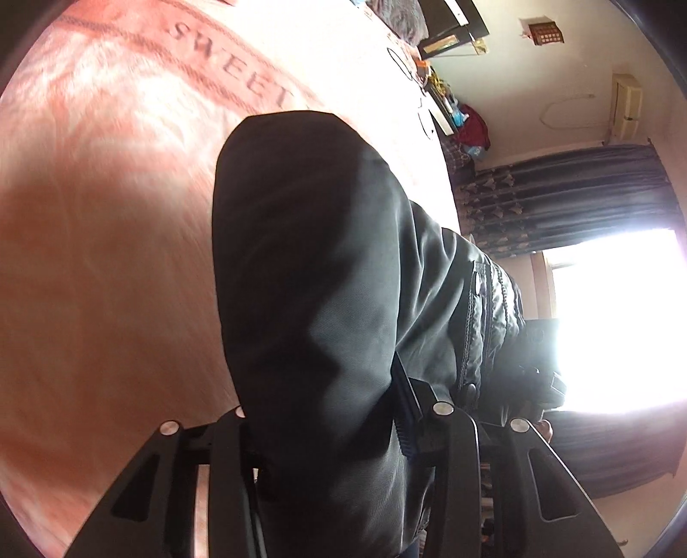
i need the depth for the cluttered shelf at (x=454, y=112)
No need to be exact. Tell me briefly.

Seen from the camera, the cluttered shelf at (x=454, y=112) lies at a depth of 142 centimeters.

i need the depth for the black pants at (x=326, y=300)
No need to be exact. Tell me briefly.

Seen from the camera, the black pants at (x=326, y=300) lies at a depth of 8 centimeters.

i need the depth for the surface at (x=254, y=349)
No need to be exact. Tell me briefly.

Seen from the camera, the surface at (x=254, y=349) lies at a depth of 8 centimeters.

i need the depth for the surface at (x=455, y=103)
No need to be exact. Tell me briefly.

Seen from the camera, the surface at (x=455, y=103) lies at a depth of 146 centimeters.

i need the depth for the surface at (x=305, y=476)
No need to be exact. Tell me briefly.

Seen from the camera, the surface at (x=305, y=476) lies at a depth of 7 centimeters.

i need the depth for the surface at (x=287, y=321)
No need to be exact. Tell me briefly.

Seen from the camera, the surface at (x=287, y=321) lies at a depth of 7 centimeters.

